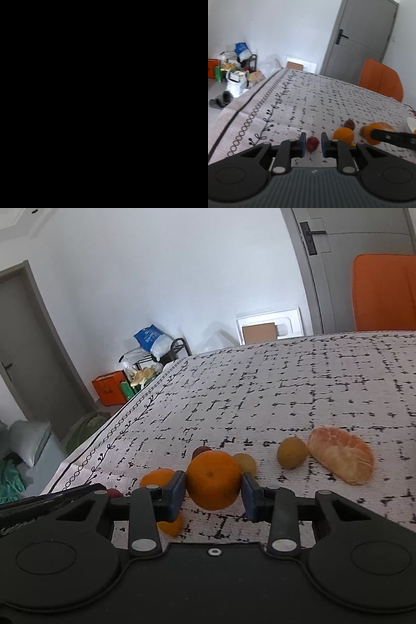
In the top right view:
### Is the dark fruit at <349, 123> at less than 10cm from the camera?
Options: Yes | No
No

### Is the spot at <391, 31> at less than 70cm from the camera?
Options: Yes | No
No

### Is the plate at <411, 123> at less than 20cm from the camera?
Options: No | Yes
No

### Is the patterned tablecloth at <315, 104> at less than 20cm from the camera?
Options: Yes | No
No

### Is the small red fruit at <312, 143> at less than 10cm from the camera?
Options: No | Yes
No

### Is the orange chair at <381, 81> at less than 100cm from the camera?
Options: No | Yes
Yes

